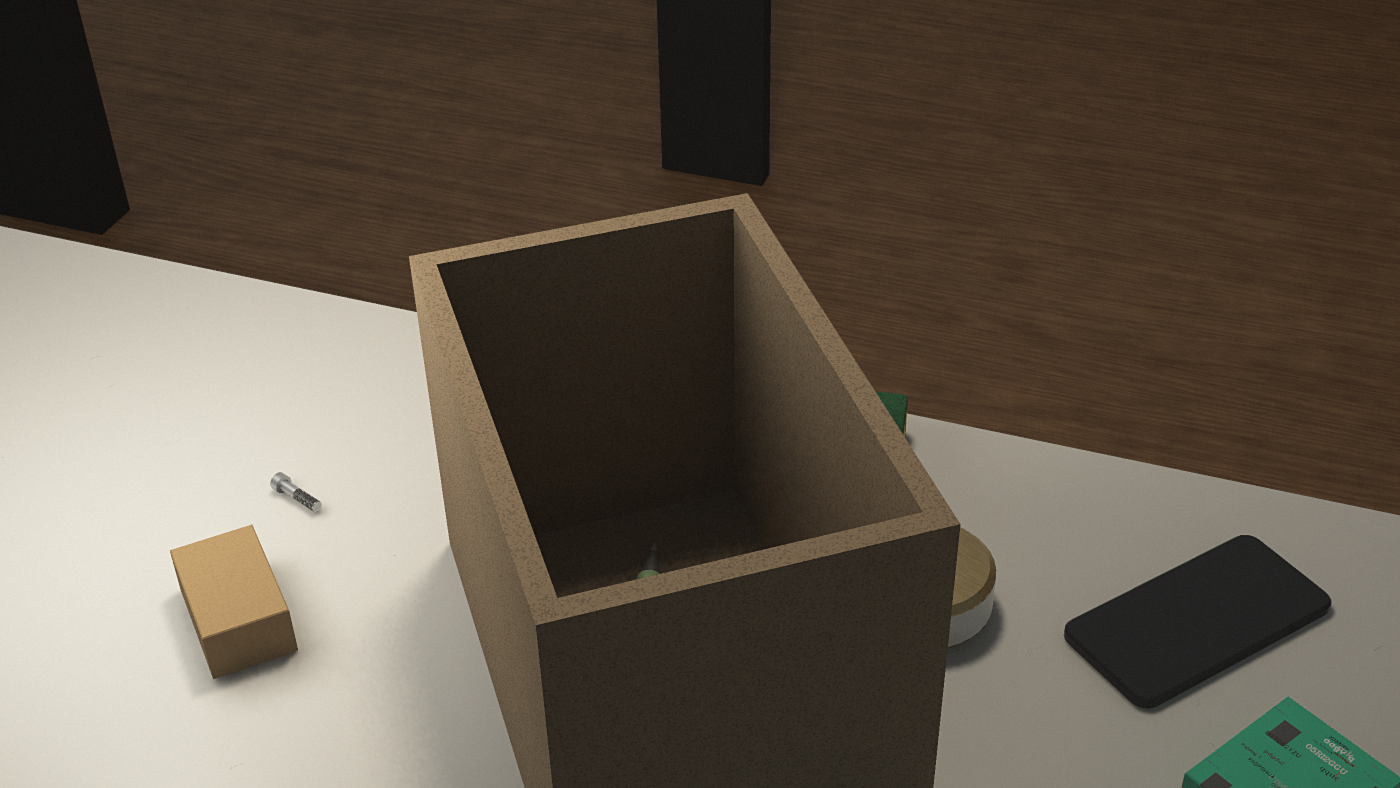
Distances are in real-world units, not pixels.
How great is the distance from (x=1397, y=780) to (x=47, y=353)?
945 mm

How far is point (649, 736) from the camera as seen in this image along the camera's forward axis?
2.740 feet

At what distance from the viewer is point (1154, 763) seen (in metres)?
0.982

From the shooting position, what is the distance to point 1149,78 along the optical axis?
3.297 meters

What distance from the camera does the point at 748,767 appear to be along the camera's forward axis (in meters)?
0.872

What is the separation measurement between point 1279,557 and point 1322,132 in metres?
2.241

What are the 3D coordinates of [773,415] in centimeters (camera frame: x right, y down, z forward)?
(4.3, 1.3, 103.4)

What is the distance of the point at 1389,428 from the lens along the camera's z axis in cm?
249.8

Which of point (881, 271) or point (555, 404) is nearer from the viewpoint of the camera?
point (555, 404)

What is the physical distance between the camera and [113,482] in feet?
3.873

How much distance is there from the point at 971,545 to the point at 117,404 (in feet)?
1.983

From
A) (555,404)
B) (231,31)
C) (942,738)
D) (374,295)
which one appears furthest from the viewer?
(231,31)

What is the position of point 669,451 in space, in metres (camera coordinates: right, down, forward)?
(-0.019, 0.036, 1.123)

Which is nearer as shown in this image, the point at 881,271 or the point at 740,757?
the point at 740,757

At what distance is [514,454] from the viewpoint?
1.085 metres

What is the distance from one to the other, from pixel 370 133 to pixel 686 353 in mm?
2228

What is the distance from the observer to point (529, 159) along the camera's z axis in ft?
10.186

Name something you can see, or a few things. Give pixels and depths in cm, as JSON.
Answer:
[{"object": "bolt", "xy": [294, 491], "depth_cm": 115.6}]
